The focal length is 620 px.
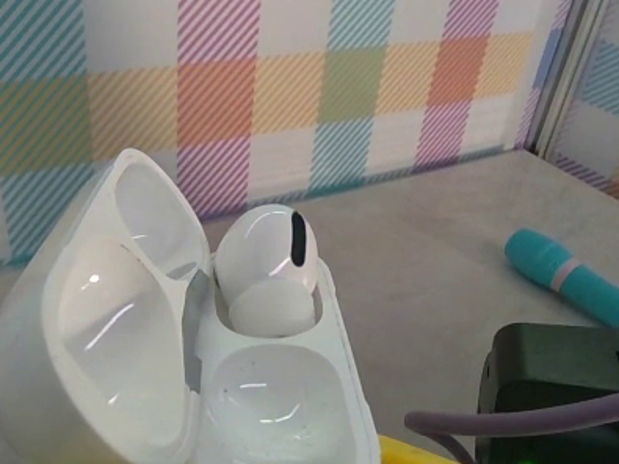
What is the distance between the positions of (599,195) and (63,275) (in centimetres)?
88.3

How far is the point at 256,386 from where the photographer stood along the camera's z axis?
72 mm

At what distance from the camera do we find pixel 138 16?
54.0cm

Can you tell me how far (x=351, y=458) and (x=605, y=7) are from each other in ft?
3.122

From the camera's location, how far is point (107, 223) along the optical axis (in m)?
0.073

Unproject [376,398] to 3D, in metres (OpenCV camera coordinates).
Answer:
(0.052, 0.131, 0.487)

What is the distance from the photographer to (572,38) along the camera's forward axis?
895 mm

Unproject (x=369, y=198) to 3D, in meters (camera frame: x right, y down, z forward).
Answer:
(0.071, -0.041, 0.758)

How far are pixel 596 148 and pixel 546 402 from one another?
790 millimetres

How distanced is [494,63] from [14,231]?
0.643 meters

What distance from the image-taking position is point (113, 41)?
1.765 ft

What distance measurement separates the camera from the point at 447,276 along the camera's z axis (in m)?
0.639

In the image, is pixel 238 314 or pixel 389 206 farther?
pixel 389 206

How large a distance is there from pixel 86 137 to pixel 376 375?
341 millimetres

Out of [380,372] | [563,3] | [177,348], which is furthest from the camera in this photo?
[563,3]

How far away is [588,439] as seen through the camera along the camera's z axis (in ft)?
0.786

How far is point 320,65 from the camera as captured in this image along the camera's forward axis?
2.242 ft

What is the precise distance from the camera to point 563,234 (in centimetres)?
74.2

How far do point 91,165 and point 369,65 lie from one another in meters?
0.338

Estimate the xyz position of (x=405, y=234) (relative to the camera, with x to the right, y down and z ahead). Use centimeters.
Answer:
(10.6, 0.3, 69.7)

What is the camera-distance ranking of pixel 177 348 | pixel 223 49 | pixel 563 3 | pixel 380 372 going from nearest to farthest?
1. pixel 177 348
2. pixel 380 372
3. pixel 223 49
4. pixel 563 3

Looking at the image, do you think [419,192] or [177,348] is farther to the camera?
[419,192]

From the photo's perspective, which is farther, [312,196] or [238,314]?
[312,196]
